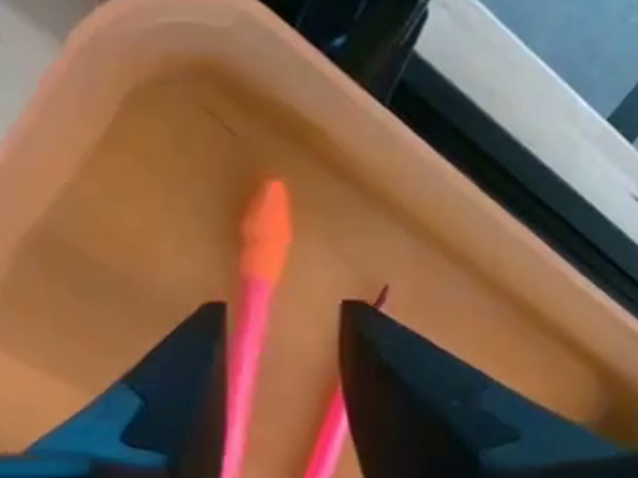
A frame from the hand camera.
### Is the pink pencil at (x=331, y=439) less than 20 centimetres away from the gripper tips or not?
yes

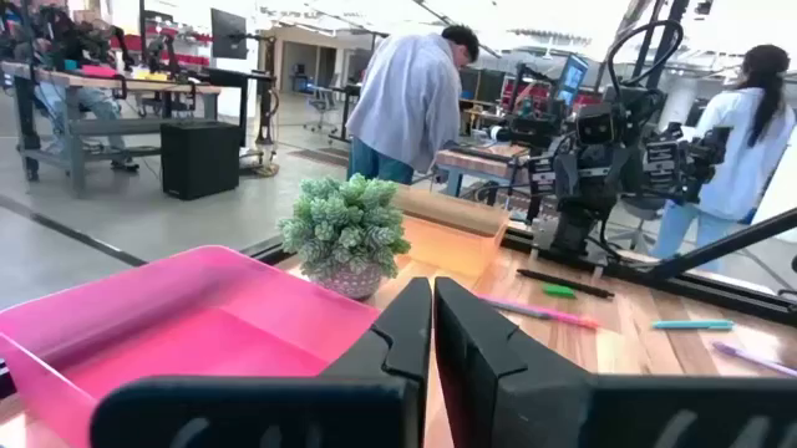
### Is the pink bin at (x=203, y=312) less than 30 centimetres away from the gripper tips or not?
no

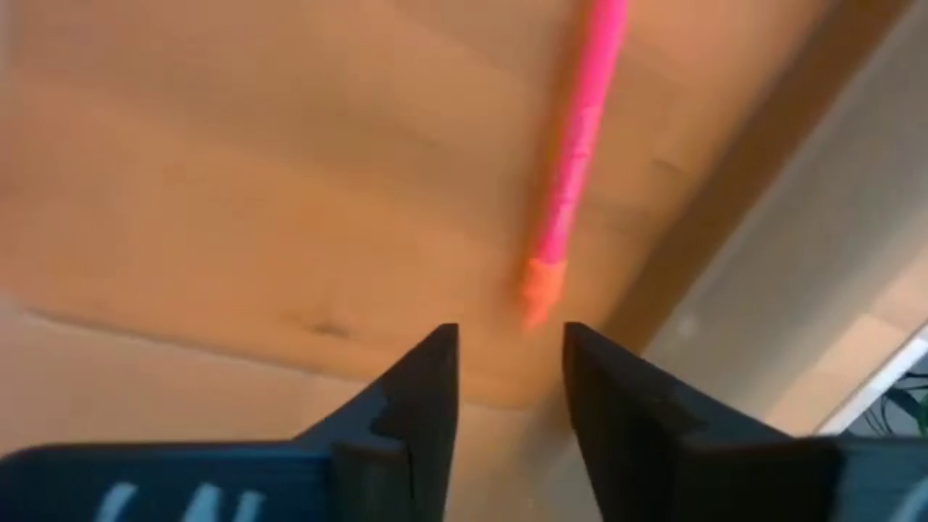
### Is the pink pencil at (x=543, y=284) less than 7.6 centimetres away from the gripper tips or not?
yes

